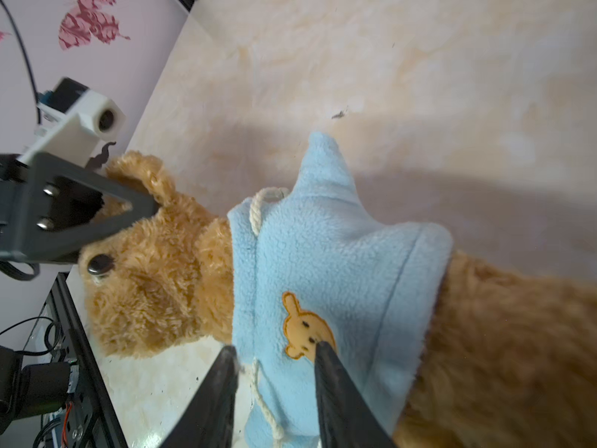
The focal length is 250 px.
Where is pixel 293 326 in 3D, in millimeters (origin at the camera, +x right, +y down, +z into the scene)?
(-3, 42, 113)

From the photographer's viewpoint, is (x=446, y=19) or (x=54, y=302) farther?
(x=54, y=302)

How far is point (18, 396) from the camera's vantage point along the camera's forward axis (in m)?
0.307

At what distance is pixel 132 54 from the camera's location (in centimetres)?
56.3

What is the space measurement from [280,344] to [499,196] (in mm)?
162

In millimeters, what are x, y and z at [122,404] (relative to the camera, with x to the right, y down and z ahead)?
(-226, 217, 310)

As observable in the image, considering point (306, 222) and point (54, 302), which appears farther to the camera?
point (54, 302)

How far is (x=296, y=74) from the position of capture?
0.309 m

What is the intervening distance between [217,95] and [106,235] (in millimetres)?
313

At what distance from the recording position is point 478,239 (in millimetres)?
173

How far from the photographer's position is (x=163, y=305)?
15.4 centimetres

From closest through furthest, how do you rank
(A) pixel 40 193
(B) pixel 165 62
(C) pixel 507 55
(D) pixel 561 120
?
(A) pixel 40 193 → (D) pixel 561 120 → (C) pixel 507 55 → (B) pixel 165 62

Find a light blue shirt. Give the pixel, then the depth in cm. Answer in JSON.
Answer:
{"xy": [333, 263], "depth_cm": 10.7}

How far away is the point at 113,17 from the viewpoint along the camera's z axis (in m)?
0.518

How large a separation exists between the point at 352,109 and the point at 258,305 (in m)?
0.205

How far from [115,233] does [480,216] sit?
0.802 ft

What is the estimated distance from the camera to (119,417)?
0.305m

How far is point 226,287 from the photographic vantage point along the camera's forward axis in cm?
15.0
